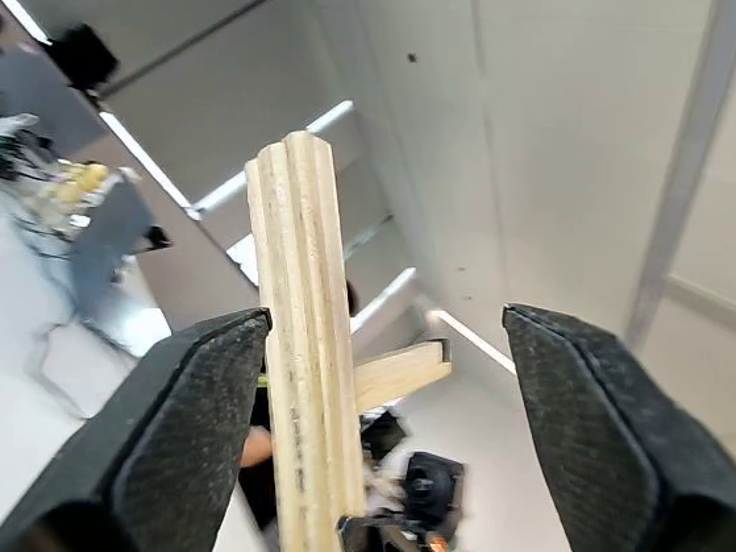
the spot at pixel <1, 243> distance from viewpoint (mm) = 723
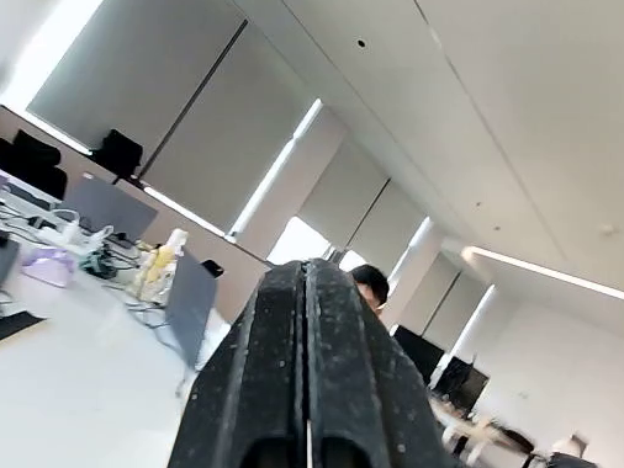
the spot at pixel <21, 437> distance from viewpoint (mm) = 433
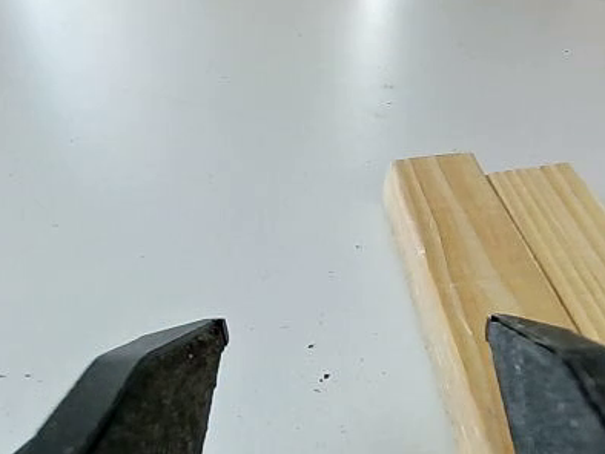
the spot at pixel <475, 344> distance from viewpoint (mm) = 119
